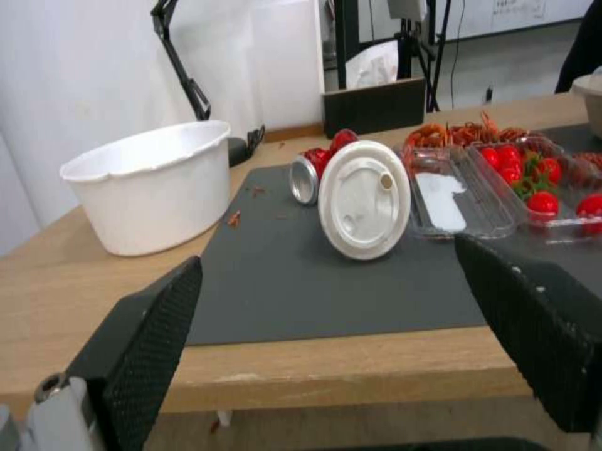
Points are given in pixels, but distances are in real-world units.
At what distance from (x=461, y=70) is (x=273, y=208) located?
2.719m

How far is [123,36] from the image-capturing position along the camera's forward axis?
2.559ft

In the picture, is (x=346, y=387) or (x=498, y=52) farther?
(x=498, y=52)

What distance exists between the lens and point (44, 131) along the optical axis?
2.887 feet

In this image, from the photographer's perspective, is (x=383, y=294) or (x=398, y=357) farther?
(x=383, y=294)

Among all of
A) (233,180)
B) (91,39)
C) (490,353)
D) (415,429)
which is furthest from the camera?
(415,429)

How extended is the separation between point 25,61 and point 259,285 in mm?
937

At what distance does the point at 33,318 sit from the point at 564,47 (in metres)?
3.467

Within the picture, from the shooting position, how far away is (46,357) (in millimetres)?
281

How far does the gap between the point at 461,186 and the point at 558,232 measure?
4.58 inches

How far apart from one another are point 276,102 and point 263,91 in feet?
0.129

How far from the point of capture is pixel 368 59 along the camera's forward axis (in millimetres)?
713

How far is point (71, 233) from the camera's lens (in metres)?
0.509

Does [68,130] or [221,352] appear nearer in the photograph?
[221,352]

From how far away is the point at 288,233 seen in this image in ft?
1.275

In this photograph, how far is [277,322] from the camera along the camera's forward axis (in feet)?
0.877

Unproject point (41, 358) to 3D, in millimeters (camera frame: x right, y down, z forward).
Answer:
(-237, 88, 280)

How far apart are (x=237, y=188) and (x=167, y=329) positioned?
468 millimetres

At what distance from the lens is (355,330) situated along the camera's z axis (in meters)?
0.247

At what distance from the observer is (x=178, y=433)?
113.1cm

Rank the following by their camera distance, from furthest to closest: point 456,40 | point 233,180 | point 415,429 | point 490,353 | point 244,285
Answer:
point 456,40, point 415,429, point 233,180, point 244,285, point 490,353

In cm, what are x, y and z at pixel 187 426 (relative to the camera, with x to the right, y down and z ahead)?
(-41.5, 55.1, 114.2)

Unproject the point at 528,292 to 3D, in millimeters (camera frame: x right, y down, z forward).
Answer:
(61, 12, 80)
